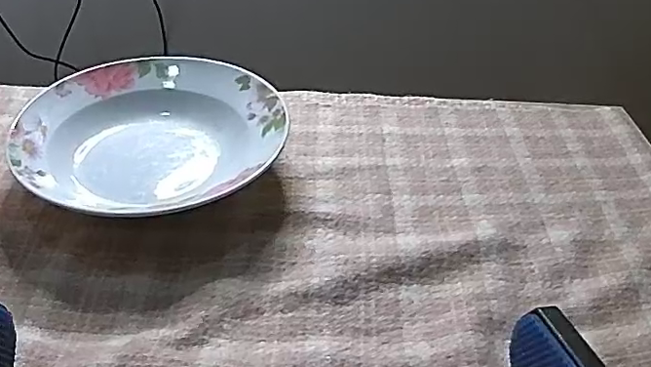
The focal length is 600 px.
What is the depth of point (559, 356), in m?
0.088
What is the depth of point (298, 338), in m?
0.276
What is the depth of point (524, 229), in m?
0.335
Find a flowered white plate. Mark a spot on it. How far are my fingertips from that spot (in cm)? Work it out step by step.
Where the fingertips would meet: pixel (263, 302), depth ≈ 12.9 cm
Flowered white plate: pixel (148, 134), depth ≈ 41.0 cm
Forward = object depth - fingertip depth = 41.0 - 12.9 = 28.1 cm
Right of the fingertips ≈ -7.7 cm
Down from the fingertips ≈ -3.8 cm
Total distance = √(forward² + right² + down²) = √(28.1² + (-7.7)² + (-3.8)²) = 29.4 cm
